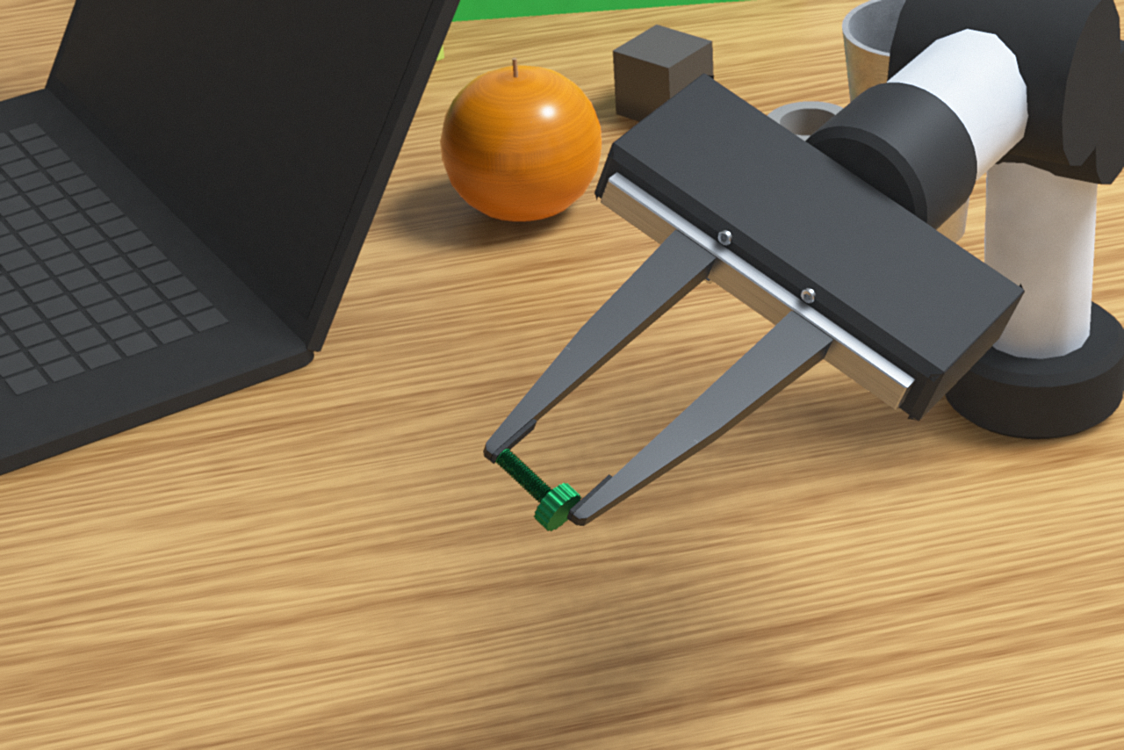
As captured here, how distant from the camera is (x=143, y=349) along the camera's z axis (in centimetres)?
128.7

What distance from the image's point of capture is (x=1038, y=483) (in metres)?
1.171

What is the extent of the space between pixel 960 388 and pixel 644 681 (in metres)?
0.231

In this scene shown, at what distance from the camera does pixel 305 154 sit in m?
1.308

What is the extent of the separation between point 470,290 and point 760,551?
266 mm

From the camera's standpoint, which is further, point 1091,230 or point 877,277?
point 1091,230

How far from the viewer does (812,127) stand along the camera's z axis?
144.9 centimetres

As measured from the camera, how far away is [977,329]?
86.7 cm

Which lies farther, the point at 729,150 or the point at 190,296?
the point at 190,296

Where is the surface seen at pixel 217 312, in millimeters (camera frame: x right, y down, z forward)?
(-171, -31, 1312)

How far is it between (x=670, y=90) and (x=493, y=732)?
1.671 ft

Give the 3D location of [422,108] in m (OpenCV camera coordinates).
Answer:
(-0.079, -0.152, 1.513)

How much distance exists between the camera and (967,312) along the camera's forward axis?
87.2 centimetres

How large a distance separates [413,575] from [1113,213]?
447 mm

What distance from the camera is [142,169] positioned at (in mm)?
1434

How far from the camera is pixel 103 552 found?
1170mm
